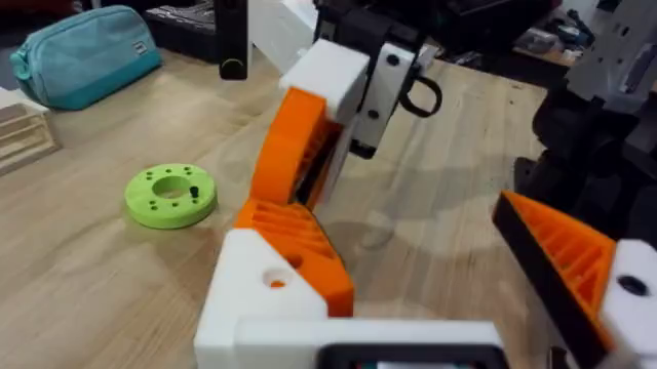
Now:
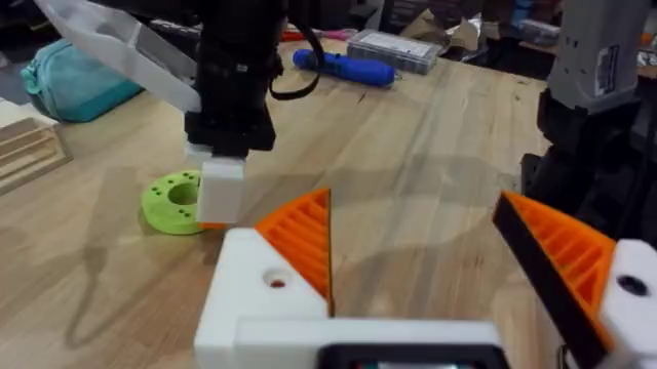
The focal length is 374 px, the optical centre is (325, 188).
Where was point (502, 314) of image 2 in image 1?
[493, 315]
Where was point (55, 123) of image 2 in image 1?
[46, 110]
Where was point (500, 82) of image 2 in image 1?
[495, 86]
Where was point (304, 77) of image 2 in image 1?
hidden
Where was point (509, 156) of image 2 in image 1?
[502, 159]
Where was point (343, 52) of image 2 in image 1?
hidden
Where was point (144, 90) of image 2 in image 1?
[138, 79]
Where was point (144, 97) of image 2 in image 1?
[137, 88]
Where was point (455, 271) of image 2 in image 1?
[448, 271]
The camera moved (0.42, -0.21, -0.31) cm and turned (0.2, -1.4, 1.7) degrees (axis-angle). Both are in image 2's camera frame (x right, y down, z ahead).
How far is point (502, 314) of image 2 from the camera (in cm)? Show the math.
In image 1: (493, 315)
Lens distortion: small
With the camera's turn undone = (493, 315) rotated by (-0.2, 1.4, -1.7) degrees = (508, 313)
Shift in x = 508 - 502 = 6 px, too small to triangulate
Depth by eye: about 34.1 cm
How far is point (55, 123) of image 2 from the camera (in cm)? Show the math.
In image 1: (46, 110)
Lens distortion: small
With the camera's turn undone = (46, 110) rotated by (-0.2, 1.4, -1.7) degrees = (58, 121)
Shift in x = 58 - 55 = 3 px, too small to triangulate
Depth by eye: about 42.5 cm
